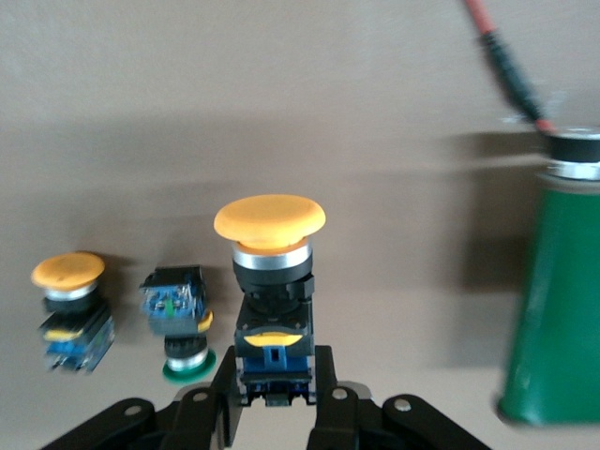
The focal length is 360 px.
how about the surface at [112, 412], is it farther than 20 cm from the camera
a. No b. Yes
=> a
